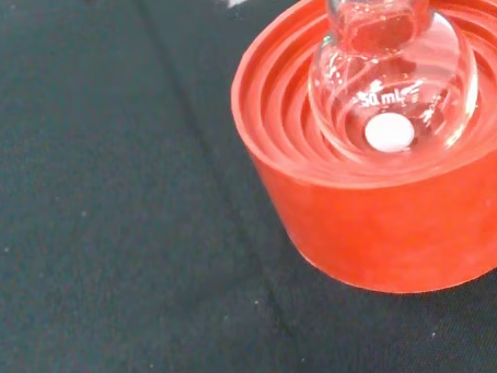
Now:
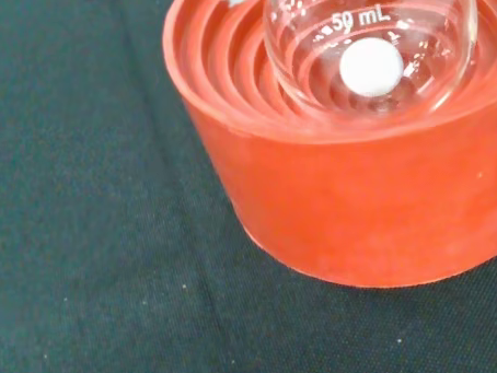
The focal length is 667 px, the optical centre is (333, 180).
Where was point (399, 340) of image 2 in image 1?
[433, 334]
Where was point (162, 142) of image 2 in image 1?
[221, 182]
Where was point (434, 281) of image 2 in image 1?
[457, 285]
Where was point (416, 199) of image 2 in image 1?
[440, 224]
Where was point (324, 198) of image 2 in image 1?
[369, 228]
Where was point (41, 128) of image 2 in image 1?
[116, 176]
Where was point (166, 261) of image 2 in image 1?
[238, 283]
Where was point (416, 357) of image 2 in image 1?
[448, 346]
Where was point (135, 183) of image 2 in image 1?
[203, 218]
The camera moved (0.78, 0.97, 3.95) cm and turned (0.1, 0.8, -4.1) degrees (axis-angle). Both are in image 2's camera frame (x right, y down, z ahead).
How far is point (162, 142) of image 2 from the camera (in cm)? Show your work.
Same point in image 1: (221, 182)
Lens distortion: small
Corrected for the turn = (221, 182) rotated by (-0.1, -0.8, 4.1) degrees = (212, 175)
Shift in x = 212 - 162 = 50 px
Pixels from centre = 212 - 333 = -121 px
Depth = (focal length * move right - pixels from centre * move ahead) / shift = (667 * 0.78 - (-121) * 3.95) / 50 = (520.26 - (-477.95)) / 50 = 998.21 / 50 = 20.0 cm
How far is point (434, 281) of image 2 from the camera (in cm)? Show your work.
Same point in image 1: (457, 285)
Lens distortion: small
Corrected for the turn = (457, 285) rotated by (-0.1, -0.8, 4.1) degrees = (440, 294)
Shift in y = 294 - 281 = 13 px
Pixels from centre = 294 - 180 = 114 px
Depth = (focal length * move down - pixels from centre * move ahead) / shift = (667 * 0.97 - 114 * 3.95) / 13 = (646.99 - 450.3) / 13 = 196.69 / 13 = 15.1 cm
